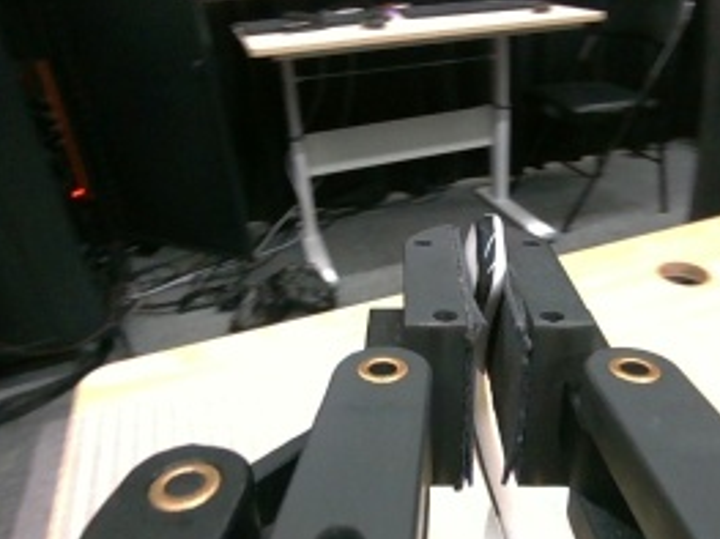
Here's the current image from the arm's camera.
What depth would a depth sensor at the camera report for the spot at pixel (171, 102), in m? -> ~1.73 metres
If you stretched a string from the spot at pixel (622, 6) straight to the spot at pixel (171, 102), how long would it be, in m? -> ~1.60 metres
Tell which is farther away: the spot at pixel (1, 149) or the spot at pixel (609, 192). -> The spot at pixel (609, 192)
